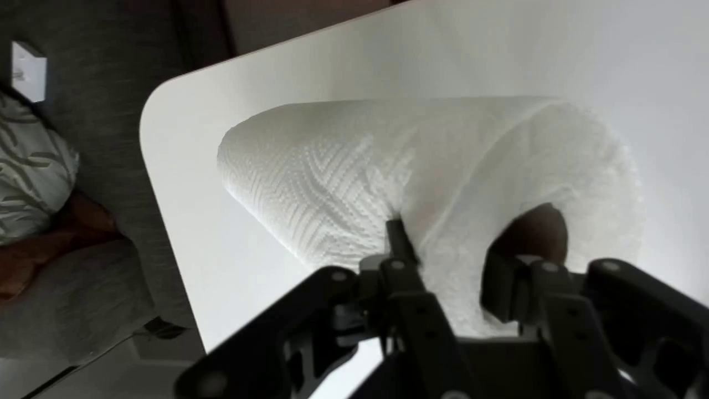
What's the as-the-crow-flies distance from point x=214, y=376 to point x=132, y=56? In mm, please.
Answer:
1108 mm
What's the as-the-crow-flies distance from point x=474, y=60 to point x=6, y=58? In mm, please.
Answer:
1287 mm
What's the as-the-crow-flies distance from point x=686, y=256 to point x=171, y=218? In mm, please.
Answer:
552 mm
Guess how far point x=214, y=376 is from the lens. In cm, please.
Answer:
8.3 cm
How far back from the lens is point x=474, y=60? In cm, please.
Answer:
35.4 cm
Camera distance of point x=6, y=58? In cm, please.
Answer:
108.0 cm
